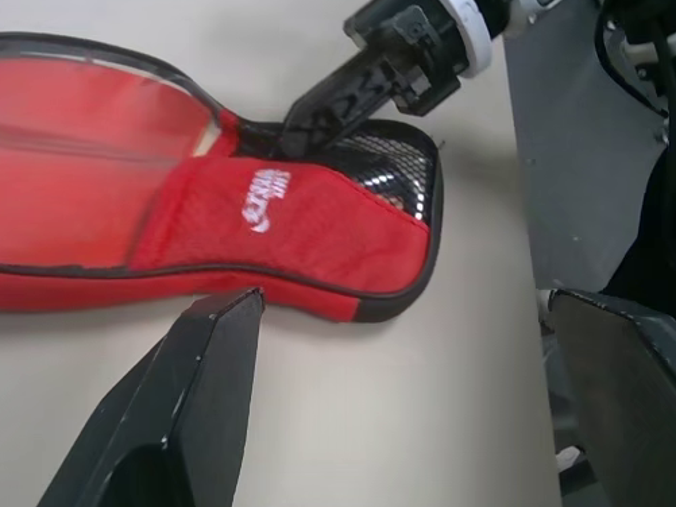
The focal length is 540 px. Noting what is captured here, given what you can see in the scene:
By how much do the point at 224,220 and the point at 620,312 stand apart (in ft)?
0.586

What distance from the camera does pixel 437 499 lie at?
18.9 cm

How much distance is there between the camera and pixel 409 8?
231 millimetres

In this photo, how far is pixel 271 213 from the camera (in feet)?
0.774

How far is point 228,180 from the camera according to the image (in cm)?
24.2

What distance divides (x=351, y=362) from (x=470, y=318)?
0.213 feet

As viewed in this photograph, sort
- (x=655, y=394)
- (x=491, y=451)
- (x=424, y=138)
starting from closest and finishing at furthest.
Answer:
(x=655, y=394), (x=491, y=451), (x=424, y=138)

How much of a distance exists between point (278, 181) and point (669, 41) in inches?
8.28

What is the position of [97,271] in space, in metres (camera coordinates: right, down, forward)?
(-0.092, 0.007, 0.204)

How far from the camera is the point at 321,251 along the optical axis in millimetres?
231

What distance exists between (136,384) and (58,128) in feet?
0.717

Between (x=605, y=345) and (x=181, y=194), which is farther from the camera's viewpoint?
(x=181, y=194)

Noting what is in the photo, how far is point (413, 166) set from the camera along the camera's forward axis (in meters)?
0.281

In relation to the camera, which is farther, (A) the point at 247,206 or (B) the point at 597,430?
(A) the point at 247,206

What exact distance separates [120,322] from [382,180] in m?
0.140

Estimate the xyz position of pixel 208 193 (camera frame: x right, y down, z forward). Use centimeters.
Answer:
(-5.8, -2.6, 23.5)

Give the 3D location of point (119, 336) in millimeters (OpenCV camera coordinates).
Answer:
(-86, 33, 207)

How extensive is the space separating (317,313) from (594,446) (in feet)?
0.495

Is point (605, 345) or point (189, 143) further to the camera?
point (189, 143)

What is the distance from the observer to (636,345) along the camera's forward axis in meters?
0.071

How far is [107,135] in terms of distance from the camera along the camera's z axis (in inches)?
9.85

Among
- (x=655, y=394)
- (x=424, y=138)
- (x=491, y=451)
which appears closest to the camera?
(x=655, y=394)

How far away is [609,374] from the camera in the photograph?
3.09 inches
